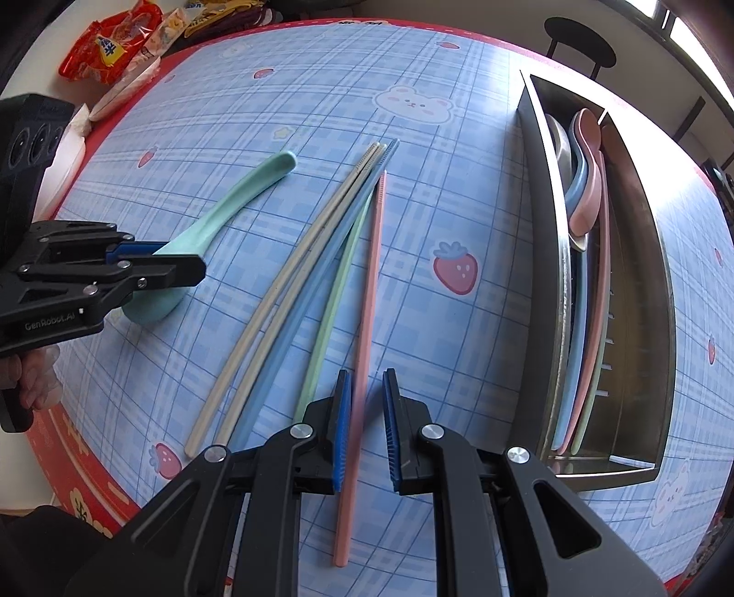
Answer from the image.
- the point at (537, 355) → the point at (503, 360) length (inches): 0.9
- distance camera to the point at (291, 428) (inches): 3.1
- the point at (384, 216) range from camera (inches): 6.1
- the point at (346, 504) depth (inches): 4.4
